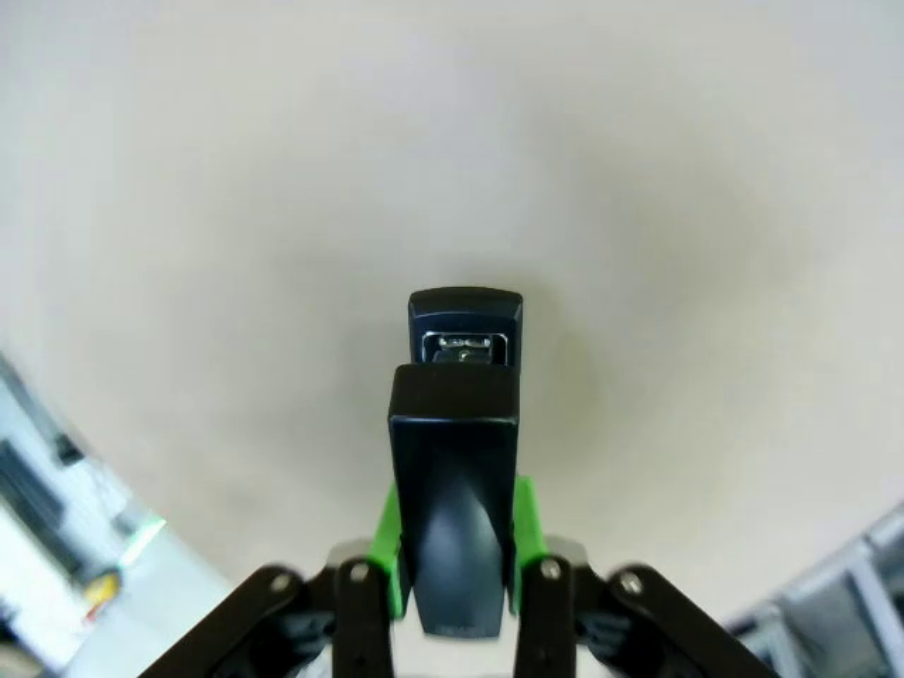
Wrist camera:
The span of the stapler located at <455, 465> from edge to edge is 26 millimeters.
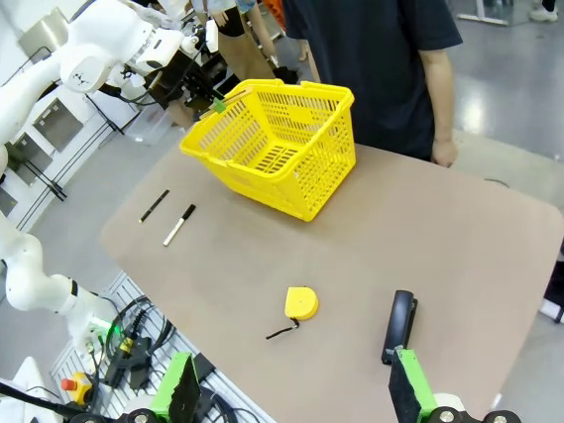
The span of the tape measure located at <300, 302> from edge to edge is 62 millimeters.
